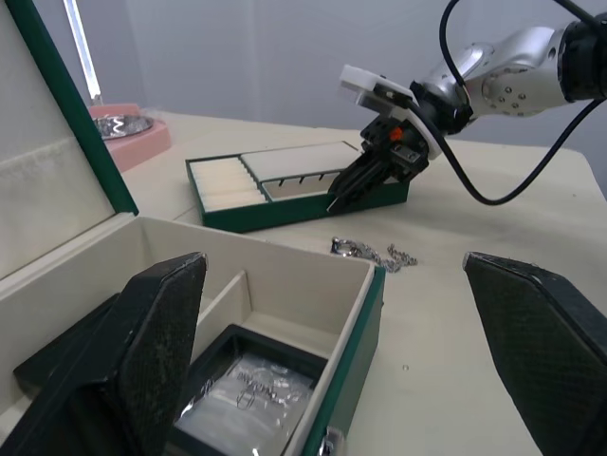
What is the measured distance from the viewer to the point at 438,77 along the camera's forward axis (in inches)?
13.10

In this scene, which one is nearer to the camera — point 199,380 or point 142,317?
point 142,317

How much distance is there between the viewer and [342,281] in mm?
207

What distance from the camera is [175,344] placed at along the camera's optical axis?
0.077m

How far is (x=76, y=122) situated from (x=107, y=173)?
35 mm

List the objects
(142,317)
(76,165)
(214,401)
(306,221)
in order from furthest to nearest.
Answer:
(306,221), (76,165), (214,401), (142,317)

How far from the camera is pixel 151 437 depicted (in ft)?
0.213

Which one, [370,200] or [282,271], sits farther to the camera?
[370,200]

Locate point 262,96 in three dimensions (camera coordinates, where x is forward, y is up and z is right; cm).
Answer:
(97.6, 33.4, -10.8)

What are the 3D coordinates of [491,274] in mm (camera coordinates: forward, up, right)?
(88, -11, 44)

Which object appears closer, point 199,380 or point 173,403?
point 173,403

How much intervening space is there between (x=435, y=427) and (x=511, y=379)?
121mm

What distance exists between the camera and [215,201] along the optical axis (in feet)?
1.166

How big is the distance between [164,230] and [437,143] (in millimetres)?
226

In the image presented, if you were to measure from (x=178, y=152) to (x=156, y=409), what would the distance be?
0.551m

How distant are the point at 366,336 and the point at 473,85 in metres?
0.251

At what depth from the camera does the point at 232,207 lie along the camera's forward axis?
32.3cm

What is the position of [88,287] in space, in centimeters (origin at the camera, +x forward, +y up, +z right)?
(21.9, -3.7, -12.7)

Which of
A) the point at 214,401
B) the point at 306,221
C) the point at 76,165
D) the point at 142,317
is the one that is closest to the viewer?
the point at 142,317

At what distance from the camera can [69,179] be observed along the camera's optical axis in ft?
0.775

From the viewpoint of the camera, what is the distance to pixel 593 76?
0.265 metres

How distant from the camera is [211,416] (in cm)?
17.6

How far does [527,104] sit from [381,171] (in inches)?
5.05
